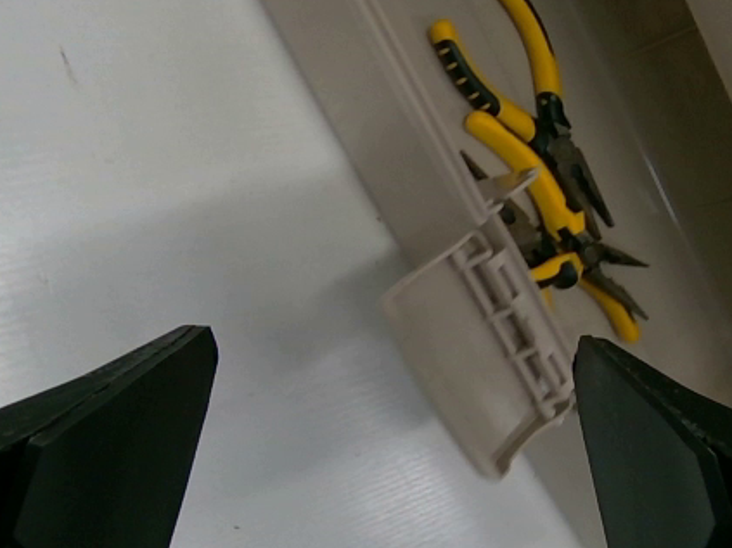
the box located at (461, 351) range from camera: 25 cm
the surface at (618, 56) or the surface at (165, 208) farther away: The surface at (618, 56)
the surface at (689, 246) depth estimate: 41 cm
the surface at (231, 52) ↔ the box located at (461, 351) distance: 19 cm
